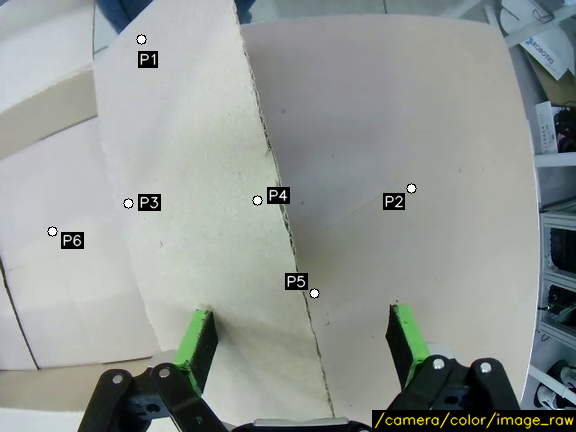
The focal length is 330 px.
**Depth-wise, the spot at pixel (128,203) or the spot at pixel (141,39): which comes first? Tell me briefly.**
The spot at pixel (141,39), I think.

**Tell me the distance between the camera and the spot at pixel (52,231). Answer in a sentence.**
The depth is 27.1 centimetres.

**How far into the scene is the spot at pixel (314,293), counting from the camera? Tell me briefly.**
About 30.4 centimetres from the camera.

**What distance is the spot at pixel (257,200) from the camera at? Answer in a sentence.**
It's roughly 12.2 centimetres from the lens.

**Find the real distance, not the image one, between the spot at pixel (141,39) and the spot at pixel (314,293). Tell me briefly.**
~25.3 centimetres

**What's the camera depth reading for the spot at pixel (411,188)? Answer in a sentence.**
I'd estimate 30.4 centimetres.

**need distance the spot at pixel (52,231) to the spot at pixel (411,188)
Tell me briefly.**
Best guess: 36.6 centimetres.

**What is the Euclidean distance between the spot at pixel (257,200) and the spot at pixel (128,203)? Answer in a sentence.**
They're about 8.5 centimetres apart.

